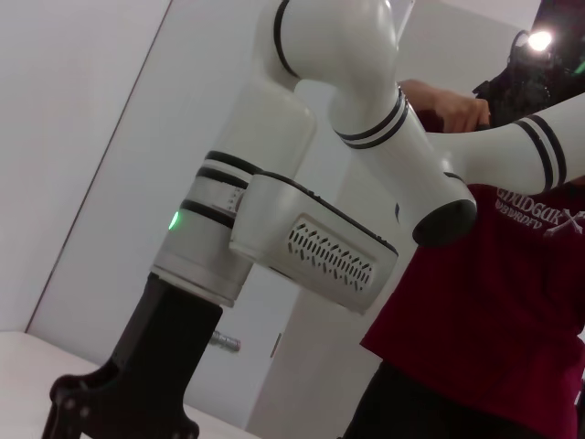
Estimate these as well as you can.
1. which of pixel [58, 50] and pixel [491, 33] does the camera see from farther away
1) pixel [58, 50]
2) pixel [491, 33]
2
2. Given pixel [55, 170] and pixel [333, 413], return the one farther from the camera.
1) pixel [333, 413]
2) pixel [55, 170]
1
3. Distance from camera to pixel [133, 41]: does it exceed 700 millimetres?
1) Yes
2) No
1
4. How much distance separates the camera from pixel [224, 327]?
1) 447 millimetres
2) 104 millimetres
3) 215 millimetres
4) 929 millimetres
4
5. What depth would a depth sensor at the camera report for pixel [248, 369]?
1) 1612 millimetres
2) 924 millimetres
2
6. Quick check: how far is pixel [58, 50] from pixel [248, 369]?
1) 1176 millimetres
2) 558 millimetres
2
